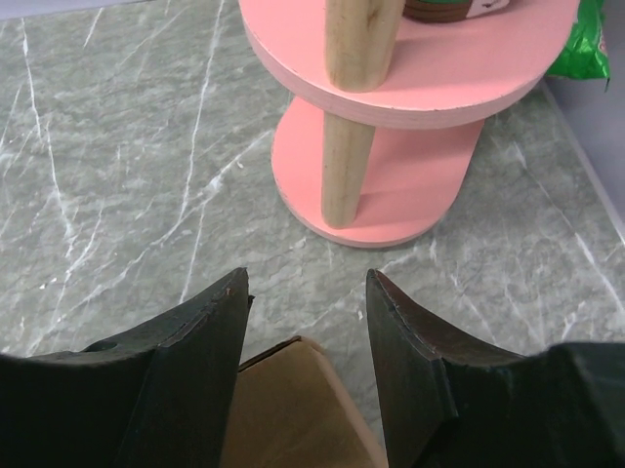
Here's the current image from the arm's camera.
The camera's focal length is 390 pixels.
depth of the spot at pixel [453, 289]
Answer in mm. 340 mm
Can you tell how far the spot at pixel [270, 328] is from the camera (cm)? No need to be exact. 33 cm
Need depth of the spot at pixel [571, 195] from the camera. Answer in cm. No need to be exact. 38 cm
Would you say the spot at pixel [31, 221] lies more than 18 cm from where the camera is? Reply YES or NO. YES
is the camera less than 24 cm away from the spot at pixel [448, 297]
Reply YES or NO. NO
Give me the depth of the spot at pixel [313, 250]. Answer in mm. 352 mm
